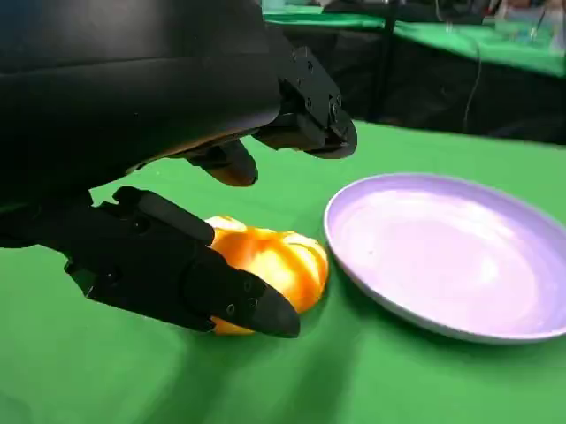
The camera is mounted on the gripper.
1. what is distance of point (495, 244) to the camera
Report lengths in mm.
around 300 mm
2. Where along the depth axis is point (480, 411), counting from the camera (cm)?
around 18.1 cm
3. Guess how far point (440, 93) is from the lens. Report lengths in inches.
around 34.6 in
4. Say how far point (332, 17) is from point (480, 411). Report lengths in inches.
around 41.9 in
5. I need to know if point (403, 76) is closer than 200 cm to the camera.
yes
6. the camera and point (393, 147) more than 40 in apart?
no
